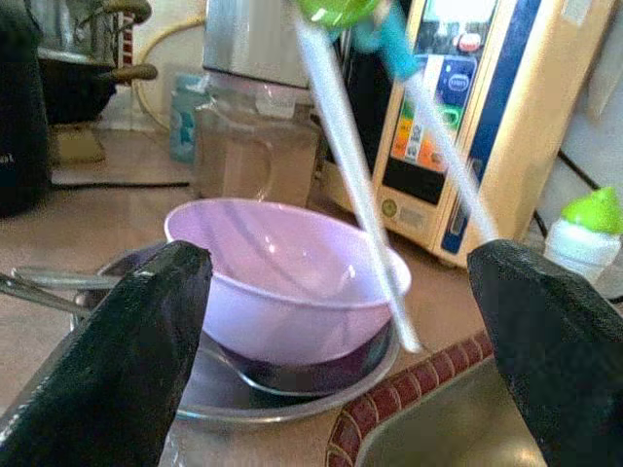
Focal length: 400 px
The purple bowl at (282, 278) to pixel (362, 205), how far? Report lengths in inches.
6.6
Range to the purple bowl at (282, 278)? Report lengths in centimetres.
27.5
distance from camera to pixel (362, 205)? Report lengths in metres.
0.118
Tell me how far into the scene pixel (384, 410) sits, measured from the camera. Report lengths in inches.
8.8
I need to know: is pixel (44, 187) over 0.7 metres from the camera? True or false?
False.
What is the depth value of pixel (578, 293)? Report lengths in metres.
0.069
